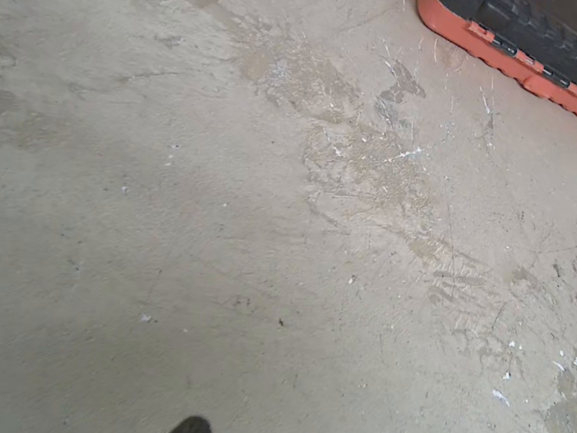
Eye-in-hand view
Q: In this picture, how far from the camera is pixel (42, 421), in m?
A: Depth: 0.187 metres.
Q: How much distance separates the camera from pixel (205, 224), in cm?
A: I'd estimate 23.1 centimetres.
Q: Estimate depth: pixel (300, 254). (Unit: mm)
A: Estimated at 241 millimetres.
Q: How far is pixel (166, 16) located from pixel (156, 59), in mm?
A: About 29 millimetres.
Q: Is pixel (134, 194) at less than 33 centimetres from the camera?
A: yes
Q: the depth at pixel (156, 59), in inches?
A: Estimated at 10.1 inches.
